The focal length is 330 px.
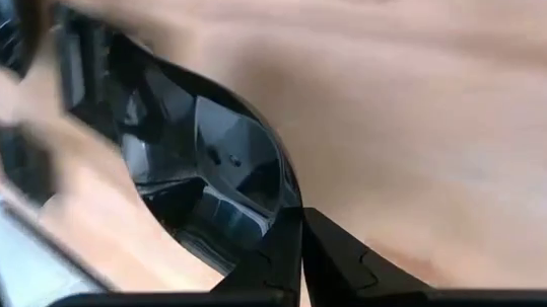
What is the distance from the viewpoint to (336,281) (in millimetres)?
65

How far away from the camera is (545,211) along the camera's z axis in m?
0.092

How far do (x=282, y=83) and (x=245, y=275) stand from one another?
0.080 m

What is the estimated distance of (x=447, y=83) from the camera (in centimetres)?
9.5

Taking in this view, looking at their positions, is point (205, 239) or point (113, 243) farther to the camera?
point (113, 243)

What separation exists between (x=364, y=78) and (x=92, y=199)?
0.215 metres

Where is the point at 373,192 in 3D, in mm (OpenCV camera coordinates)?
(36, 14, 118)

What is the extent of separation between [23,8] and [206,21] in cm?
12.5

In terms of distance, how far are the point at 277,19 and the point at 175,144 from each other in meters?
0.061

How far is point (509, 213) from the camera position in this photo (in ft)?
0.318

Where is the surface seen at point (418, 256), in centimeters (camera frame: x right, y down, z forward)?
(5.2, 3.7, 11.6)

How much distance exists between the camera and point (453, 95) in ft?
0.313

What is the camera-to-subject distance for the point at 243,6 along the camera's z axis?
123mm

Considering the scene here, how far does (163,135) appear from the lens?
0.436 feet

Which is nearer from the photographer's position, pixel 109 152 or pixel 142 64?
pixel 142 64

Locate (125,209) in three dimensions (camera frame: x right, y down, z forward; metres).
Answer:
(-0.099, 0.037, 0.217)

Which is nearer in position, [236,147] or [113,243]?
[236,147]

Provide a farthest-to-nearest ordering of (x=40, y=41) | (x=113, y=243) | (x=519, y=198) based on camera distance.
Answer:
(x=113, y=243)
(x=40, y=41)
(x=519, y=198)

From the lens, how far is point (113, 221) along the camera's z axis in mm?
232

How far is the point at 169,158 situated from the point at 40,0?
0.140m

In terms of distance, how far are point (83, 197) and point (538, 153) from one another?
0.267 metres

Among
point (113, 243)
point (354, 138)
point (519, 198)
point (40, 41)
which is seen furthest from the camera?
point (113, 243)

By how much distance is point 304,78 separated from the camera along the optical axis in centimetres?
11.9
